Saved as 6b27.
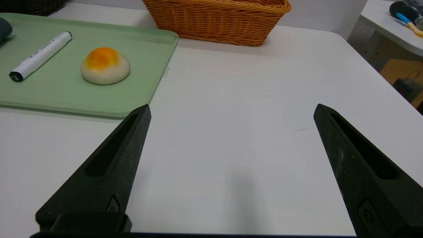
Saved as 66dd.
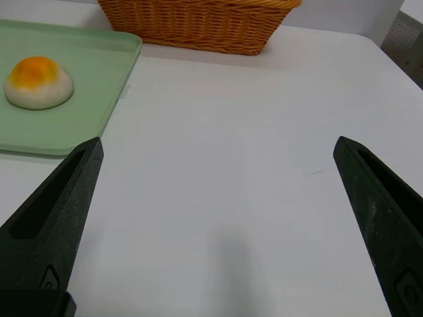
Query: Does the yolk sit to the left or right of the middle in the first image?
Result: left
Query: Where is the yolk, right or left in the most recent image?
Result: left
